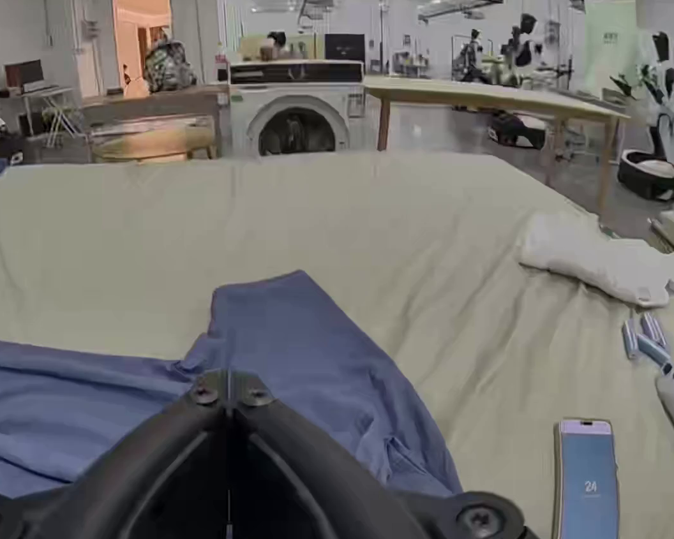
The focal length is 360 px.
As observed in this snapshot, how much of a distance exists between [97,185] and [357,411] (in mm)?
851

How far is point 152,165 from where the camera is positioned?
936 millimetres

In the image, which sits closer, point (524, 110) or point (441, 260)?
point (441, 260)

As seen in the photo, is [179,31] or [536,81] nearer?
[536,81]

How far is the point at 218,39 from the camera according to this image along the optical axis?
5.12m

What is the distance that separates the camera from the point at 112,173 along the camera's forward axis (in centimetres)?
86.3

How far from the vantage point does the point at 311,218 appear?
0.68 metres

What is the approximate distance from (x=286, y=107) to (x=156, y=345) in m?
1.33

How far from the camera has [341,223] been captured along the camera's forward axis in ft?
2.21

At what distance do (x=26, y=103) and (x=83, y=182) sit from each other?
510.8 cm

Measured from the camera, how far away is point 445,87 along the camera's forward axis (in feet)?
5.37

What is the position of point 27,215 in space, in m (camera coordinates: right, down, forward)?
(-0.686, -0.102, 0.598)

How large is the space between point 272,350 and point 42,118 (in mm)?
5918

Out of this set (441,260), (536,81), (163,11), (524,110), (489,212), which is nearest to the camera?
(441,260)

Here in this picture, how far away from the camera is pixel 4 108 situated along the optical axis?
3313 mm

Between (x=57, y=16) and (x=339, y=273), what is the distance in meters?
6.79

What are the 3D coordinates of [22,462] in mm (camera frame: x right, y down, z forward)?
(-262, 196, 215)

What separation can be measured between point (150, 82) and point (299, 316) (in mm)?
1692

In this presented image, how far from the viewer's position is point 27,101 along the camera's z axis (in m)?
3.50

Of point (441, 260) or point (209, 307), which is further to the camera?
point (441, 260)

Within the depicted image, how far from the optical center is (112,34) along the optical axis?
4.61 m

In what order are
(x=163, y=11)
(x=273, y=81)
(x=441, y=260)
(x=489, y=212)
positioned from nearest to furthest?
(x=441, y=260), (x=489, y=212), (x=273, y=81), (x=163, y=11)

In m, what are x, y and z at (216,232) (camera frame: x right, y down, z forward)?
(-0.212, -0.064, 0.613)
